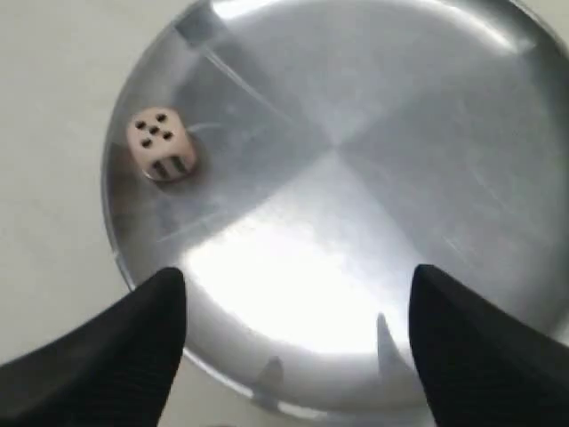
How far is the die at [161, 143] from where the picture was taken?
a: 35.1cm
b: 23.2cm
b
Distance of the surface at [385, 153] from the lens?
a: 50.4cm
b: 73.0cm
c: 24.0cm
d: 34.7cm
c
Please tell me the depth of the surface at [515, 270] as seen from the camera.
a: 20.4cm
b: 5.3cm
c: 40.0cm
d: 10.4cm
a
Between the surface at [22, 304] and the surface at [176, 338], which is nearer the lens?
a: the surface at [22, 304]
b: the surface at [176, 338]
b
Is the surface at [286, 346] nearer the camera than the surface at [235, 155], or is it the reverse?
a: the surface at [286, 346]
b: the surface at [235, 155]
a
